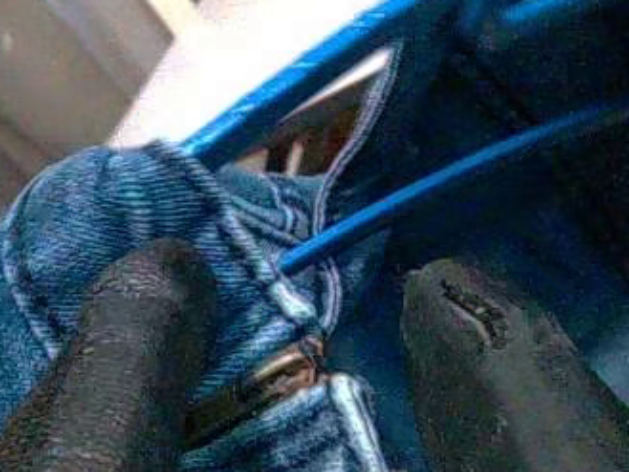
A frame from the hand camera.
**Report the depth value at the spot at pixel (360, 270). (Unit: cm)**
14.8 centimetres

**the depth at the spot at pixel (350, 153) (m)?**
0.147 metres

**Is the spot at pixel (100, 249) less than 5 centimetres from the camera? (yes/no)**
no

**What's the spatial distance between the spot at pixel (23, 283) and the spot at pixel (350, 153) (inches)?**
2.6 inches

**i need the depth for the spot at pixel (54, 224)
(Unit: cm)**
10.8 centimetres

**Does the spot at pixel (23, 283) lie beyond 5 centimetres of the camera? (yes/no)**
yes

